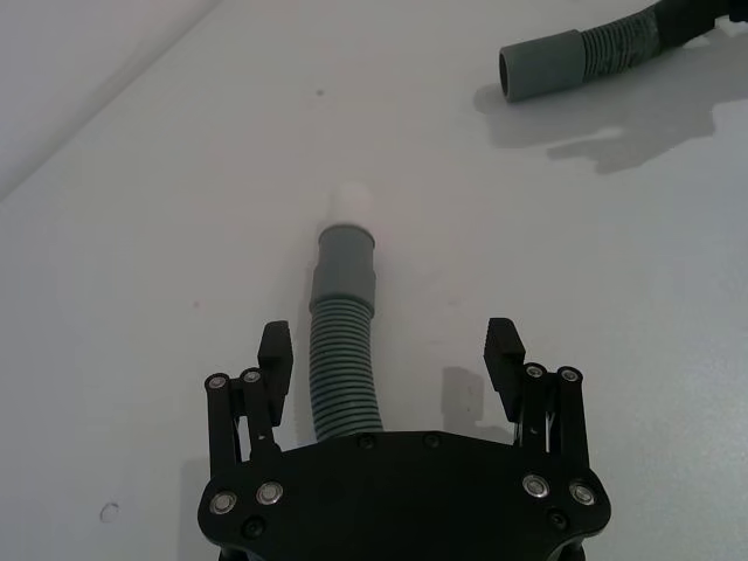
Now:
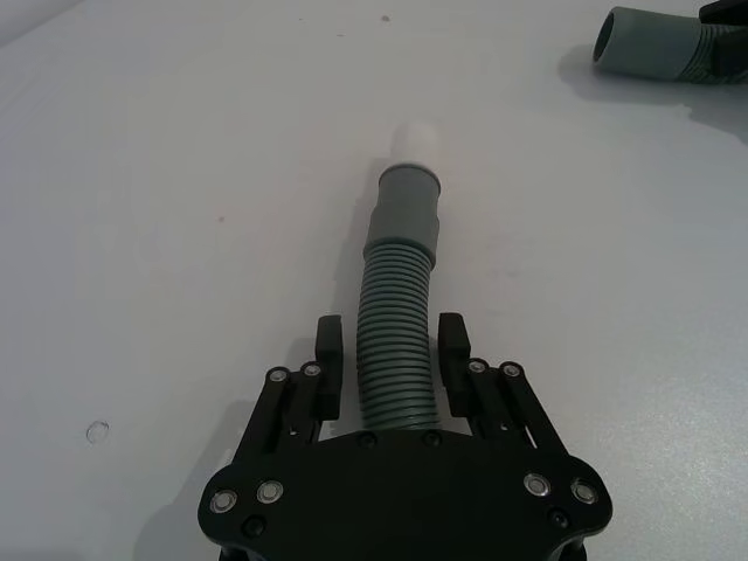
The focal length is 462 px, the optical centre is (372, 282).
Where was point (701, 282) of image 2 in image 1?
[604, 276]
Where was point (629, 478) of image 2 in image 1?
hidden
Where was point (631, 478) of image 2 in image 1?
hidden
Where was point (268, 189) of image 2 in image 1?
[218, 275]
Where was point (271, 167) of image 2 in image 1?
[220, 254]
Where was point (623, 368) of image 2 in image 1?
hidden
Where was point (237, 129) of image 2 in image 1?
[191, 226]
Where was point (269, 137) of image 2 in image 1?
[217, 228]
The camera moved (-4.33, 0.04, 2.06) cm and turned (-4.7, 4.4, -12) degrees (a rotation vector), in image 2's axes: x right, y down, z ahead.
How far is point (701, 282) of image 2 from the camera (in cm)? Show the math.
Match in image 1: (604, 276)
Lens distortion: small
Corrected for the turn = (604, 276) rotated by (4.7, -4.4, 12) degrees = (562, 282)
Parallax in x = 562 - 701 = -139 px
Pixels from centre = 562 - 372 = 190 px
Depth = (focal length × move right - pixels from centre × move ahead) / parallax = (462 × (-4.33) - 190 × 2.06) / (-139) = (-2000.46 - 391.4) / (-139) = -2391.86 / (-139) = 17.2 cm
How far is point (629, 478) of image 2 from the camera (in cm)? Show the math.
Match in image 1: hidden, so can't triangulate
Depth by eye ≈ 12.6 cm
